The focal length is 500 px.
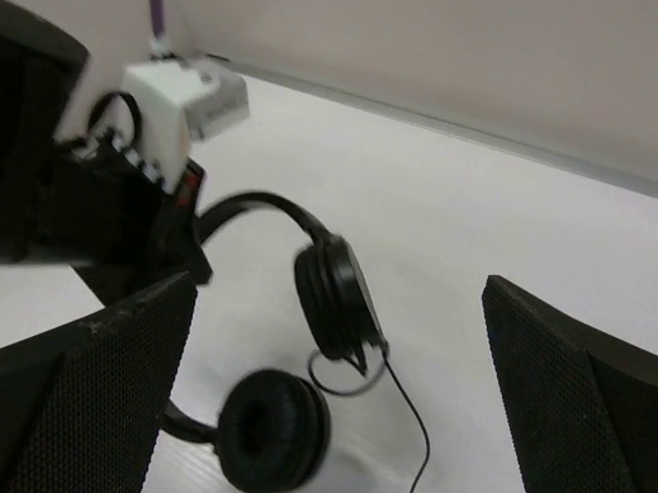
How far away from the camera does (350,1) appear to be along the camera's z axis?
0.58 meters

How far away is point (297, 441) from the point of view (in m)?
0.27

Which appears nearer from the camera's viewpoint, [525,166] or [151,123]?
[151,123]

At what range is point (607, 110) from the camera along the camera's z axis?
0.51 metres

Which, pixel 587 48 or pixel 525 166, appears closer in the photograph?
pixel 587 48

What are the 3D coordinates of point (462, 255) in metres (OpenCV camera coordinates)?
(0.134, 0.009, 0.496)

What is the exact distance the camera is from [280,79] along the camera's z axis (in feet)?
2.42

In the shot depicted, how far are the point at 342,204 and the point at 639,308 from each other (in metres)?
0.31

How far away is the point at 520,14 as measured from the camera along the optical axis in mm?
481

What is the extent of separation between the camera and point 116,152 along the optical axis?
0.27 meters

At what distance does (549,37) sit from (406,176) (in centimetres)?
20.9

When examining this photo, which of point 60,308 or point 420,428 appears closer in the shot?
point 420,428

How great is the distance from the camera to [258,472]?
27.1 cm

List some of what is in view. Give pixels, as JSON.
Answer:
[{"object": "thin dark cord", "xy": [427, 441]}]

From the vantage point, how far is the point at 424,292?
0.48m

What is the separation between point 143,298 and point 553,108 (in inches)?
21.22

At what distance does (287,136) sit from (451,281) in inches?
11.92

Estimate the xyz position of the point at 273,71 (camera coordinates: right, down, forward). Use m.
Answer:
(-0.085, -0.267, 0.752)
